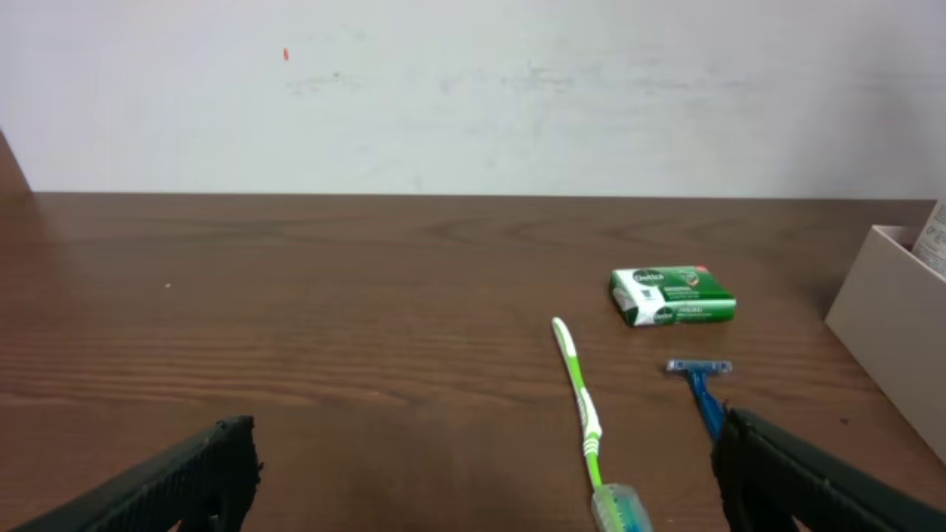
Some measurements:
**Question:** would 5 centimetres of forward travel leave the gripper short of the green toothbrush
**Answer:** yes

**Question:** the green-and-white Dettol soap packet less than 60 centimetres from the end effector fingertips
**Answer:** yes

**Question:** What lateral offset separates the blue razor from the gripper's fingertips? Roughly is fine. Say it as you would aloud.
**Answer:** right: sixteen centimetres

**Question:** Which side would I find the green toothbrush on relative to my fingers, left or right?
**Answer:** right

